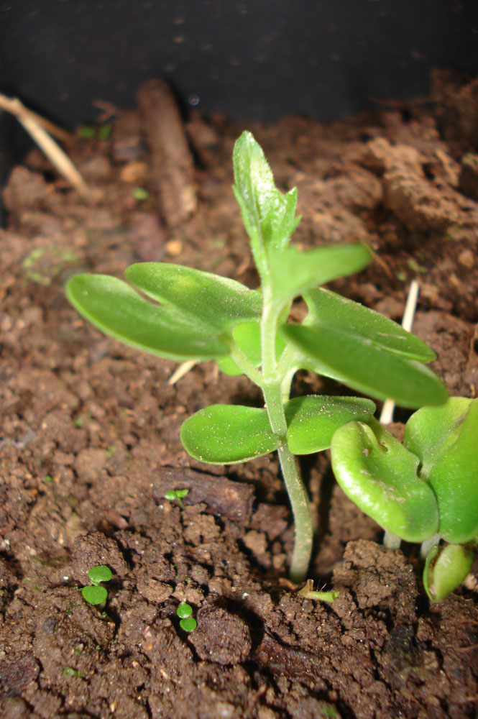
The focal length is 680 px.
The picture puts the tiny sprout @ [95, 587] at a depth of 9 cm.
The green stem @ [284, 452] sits 8 cm from the camera.
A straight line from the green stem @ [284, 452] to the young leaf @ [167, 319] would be 2 cm long.
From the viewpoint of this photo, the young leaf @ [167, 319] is 8 cm away.
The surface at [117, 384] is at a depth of 12 cm.
